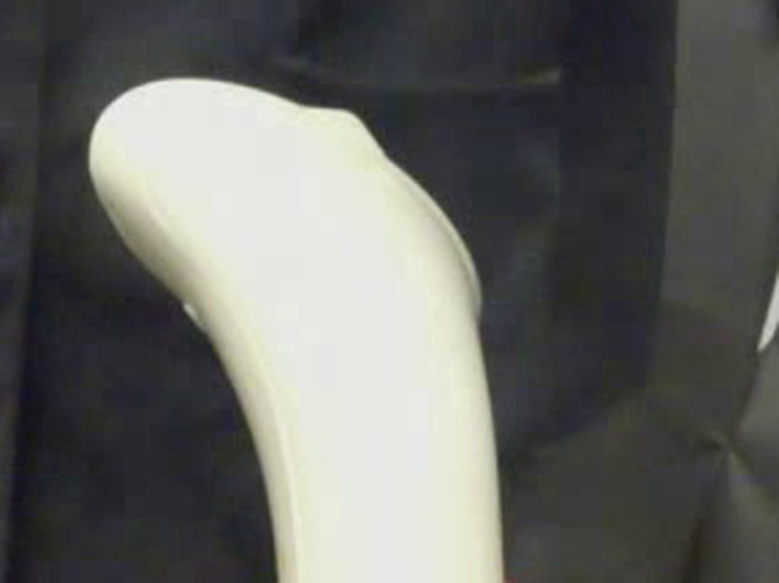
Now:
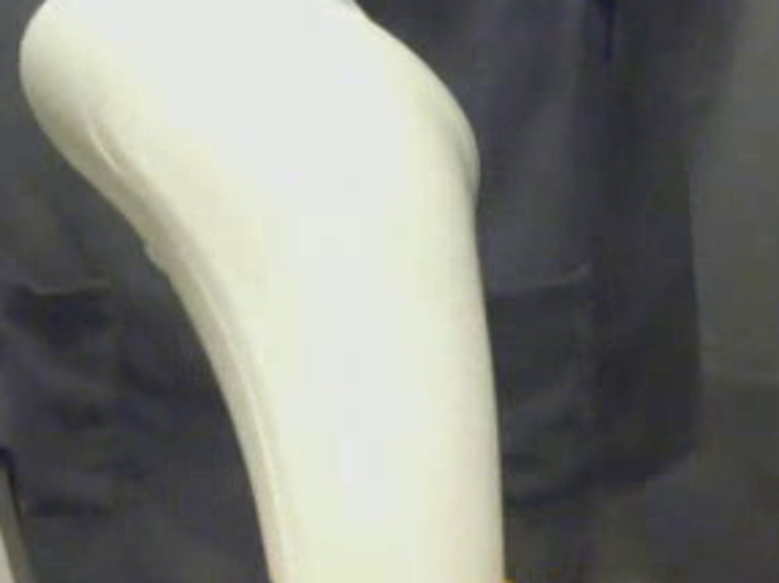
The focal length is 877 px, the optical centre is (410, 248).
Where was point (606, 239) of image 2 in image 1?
[579, 30]
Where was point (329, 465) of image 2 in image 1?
moved
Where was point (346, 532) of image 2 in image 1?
moved
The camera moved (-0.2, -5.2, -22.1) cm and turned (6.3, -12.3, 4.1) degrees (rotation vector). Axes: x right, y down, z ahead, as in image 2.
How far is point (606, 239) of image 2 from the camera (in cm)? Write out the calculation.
In image 1: (579, 30)
Lens distortion: too large to triangulate
Depth by eye ≈ 48.8 cm
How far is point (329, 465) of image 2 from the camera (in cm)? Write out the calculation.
In image 1: it moved, so can't triangulate
Depth by eye ≈ 11.2 cm
